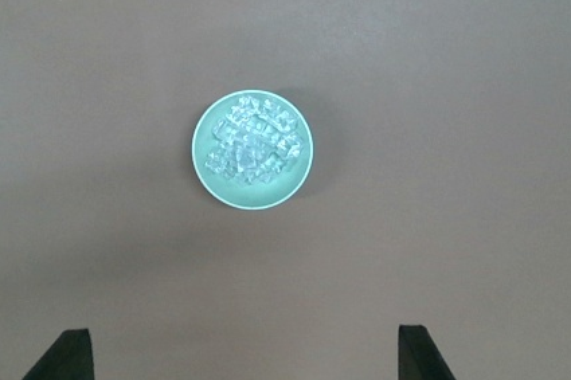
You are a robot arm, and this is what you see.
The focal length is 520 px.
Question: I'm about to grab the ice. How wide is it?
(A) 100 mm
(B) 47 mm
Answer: A

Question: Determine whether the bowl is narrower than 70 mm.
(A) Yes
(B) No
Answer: B

